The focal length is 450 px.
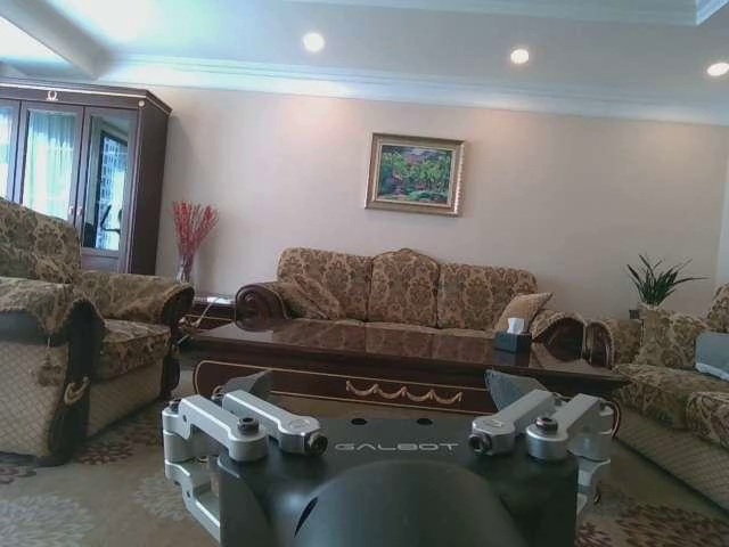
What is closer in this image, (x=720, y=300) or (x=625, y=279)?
(x=720, y=300)

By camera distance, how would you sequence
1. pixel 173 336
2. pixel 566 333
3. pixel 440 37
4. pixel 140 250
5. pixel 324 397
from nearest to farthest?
1. pixel 324 397
2. pixel 173 336
3. pixel 566 333
4. pixel 440 37
5. pixel 140 250

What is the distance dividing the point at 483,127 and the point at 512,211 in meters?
0.747

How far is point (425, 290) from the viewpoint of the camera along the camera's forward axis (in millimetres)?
3456

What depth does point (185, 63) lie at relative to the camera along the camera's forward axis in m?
3.811

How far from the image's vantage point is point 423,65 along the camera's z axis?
11.612ft

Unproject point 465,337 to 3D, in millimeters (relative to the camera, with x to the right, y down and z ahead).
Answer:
(561, 326, 2362)

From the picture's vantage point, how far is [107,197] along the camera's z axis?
11.571ft

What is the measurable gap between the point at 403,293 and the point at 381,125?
4.745 feet

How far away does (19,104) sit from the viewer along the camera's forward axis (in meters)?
3.454

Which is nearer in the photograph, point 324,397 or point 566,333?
point 324,397

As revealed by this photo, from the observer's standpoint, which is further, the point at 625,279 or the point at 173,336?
the point at 625,279

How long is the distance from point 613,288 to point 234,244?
3190mm

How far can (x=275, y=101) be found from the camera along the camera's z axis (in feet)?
12.459

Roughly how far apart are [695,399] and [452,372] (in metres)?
1.020

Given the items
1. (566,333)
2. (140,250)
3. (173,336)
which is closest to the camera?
(173,336)

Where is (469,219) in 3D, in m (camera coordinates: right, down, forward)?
(0.924, -0.477, 3.732)

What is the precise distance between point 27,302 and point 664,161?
4353 mm

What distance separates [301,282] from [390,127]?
1.627 meters

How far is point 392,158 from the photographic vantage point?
374.9cm

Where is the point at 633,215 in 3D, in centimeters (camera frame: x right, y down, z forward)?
(226.3, -49.8, 364.7)

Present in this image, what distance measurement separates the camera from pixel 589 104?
3.682 meters

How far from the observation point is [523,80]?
3.623m
